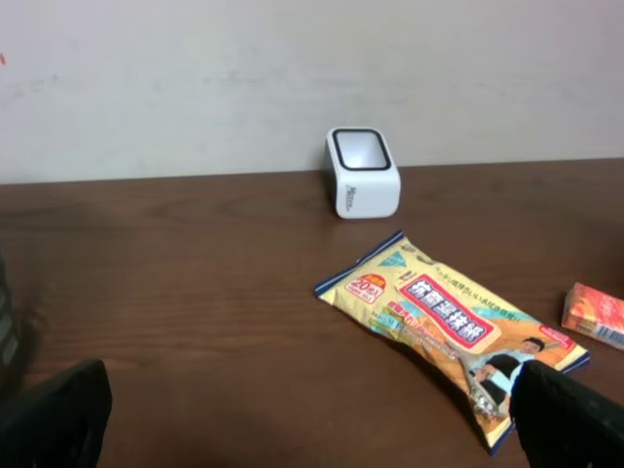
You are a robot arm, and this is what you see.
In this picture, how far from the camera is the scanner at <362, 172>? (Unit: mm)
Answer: About 545 millimeters
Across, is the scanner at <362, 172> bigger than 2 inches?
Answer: Yes
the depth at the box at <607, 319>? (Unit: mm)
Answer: About 412 millimeters
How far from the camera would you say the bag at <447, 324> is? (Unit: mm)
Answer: About 376 millimeters
